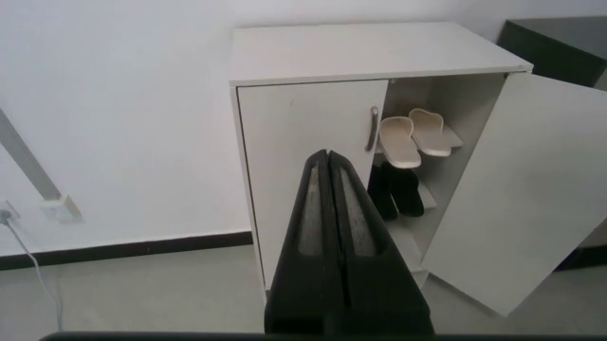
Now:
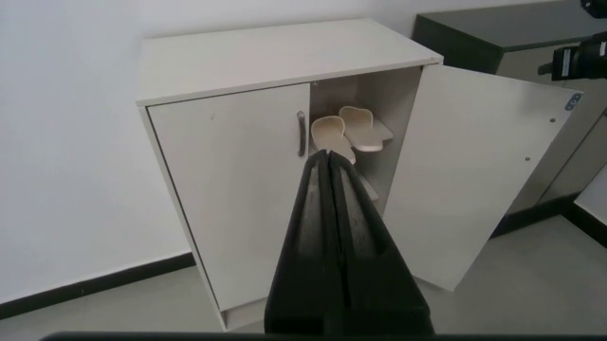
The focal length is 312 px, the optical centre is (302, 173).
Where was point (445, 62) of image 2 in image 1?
[534, 71]
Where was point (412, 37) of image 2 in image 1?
[498, 43]
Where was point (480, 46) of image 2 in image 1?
[577, 57]
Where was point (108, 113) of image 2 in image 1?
[194, 93]
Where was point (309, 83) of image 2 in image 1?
[388, 80]
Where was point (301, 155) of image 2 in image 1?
[367, 150]
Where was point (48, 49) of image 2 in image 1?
[156, 32]
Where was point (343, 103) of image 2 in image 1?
[414, 106]
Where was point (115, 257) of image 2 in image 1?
[178, 224]
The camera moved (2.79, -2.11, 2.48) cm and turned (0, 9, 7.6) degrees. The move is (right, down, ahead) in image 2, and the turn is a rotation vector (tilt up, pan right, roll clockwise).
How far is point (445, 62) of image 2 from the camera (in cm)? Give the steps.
Match in image 1: (534, 71)
Lens distortion: small
Corrected for the turn = (534, 71) rotated by (0, -9, -7.6) degrees = (452, 56)
Parallax in x = 452 - 445 = 7 px, too small to triangulate
Depth by eye ~ 79.0 cm
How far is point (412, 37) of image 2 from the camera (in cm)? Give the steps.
Match in image 1: (498, 43)
Lens distortion: small
Corrected for the turn = (498, 43) rotated by (0, -9, -7.6) degrees = (419, 33)
Parallax in x = 419 - 412 = 7 px, too small to triangulate
Depth by eye ~ 88.3 cm
